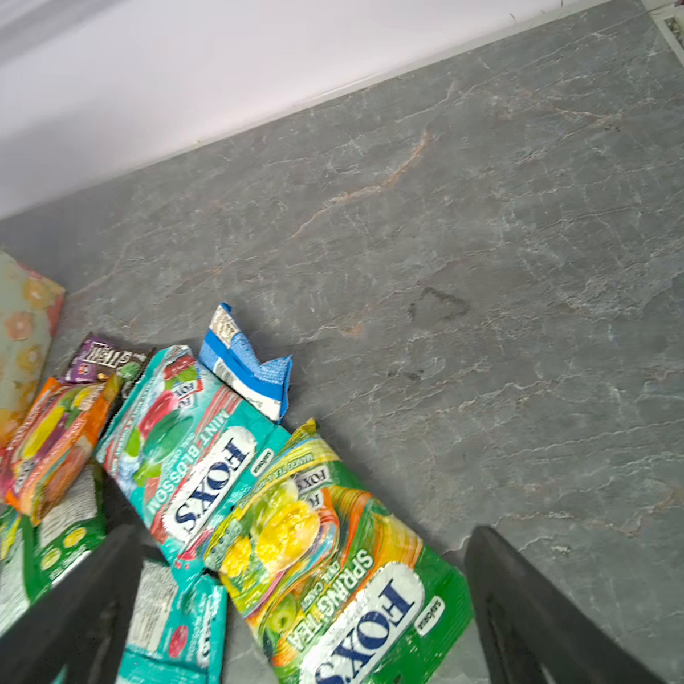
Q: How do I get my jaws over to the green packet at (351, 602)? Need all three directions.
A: right: 3.2 centimetres, down: 16.4 centimetres and forward: 8.4 centimetres
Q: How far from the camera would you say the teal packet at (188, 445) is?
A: roughly 32.9 centimetres
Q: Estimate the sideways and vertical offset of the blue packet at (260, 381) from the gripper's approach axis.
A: left: 3.5 centimetres and down: 9.2 centimetres
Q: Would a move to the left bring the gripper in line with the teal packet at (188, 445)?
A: yes
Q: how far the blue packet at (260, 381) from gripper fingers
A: roughly 23.3 centimetres
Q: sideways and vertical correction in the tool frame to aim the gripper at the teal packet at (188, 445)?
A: left: 9.7 centimetres and down: 14.0 centimetres
